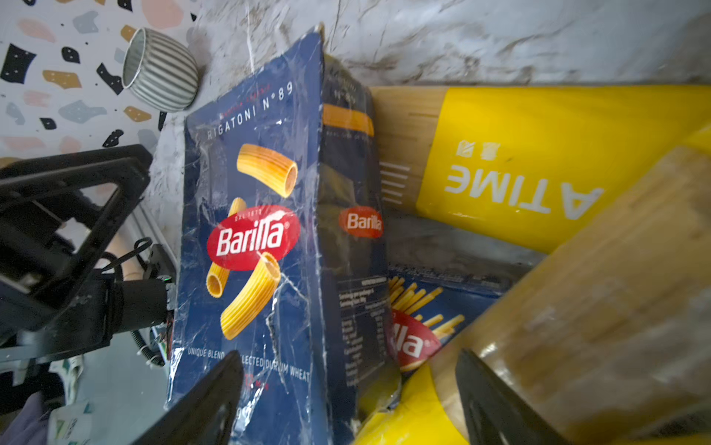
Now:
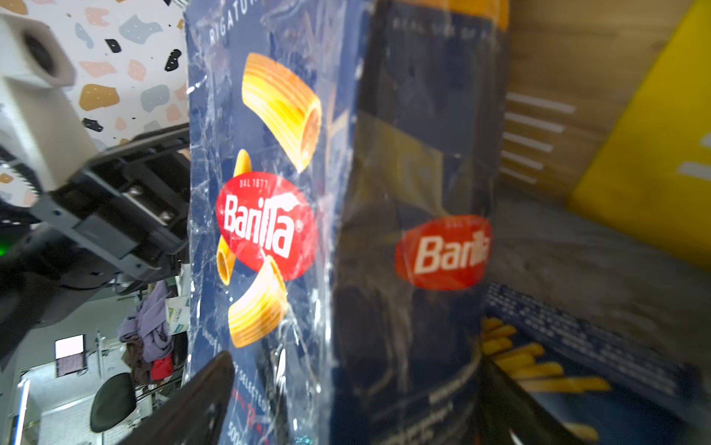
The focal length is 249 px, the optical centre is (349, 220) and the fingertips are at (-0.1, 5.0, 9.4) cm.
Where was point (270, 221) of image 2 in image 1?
[265, 231]
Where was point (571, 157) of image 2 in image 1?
[412, 190]
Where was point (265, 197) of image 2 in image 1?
[259, 219]
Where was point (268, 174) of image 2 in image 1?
[261, 206]
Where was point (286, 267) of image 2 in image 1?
[279, 251]
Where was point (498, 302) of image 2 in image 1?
[395, 268]
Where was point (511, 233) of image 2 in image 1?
[400, 235]
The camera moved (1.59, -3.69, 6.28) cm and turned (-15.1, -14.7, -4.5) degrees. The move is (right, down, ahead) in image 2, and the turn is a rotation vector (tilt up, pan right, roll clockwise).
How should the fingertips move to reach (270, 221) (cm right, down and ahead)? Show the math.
In image 1: (265, 231)
Lens distortion: small
With the camera's turn undone = (265, 231) rotated by (15.1, 14.7, 4.5) degrees = (333, 161)
Disparity in x = 333 - 270 = 63 px
Pixels from centre = 333 - 349 = -16 px
Depth = (focal length * move right - pixels from centre * move ahead) / disparity = (249 * 1.59 - (-16) * 6.28) / 63 = (395.91 - (-100.48)) / 63 = 496.39 / 63 = 7.9 cm
Right of the camera = (x - centre x) * depth / focal length = (270 - 349) * 7.9 / 249 = -2.5 cm
Down from the camera = (y - centre y) * depth / focal length = (221 - 220) * 7.9 / 249 = 0.0 cm
From the fingertips = (right, down, depth) - fingertips = (-2.5, 0.0, 7.9) - (-0.1, 5.0, 9.4) = (-2.4, -5.0, -1.5) cm
Would the fingertips close on that exact spot? no
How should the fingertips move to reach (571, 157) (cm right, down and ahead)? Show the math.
In image 1: (412, 190)
Lens distortion: small
With the camera's turn undone = (412, 190) rotated by (15.1, 14.7, 4.5) degrees = (500, 121)
Disparity in x = 500 - 571 = -71 px
Pixels from centre = 500 - 349 = 151 px
Depth = (focal length * move right - pixels from centre * move ahead) / disparity = (249 * 1.59 - 151 * 6.28) / (-71) = (395.91 - 948.28) / (-71) = -552.37 / (-71) = 7.8 cm
Right of the camera ≈ 6.9 cm
Down from the camera ≈ -1.8 cm
From the fingertips = (right, down, depth) - fingertips = (6.9, -1.8, 7.8) - (-0.1, 5.0, 9.4) = (7.0, -6.8, -1.6) cm
Would the fingertips close on that exact spot? no
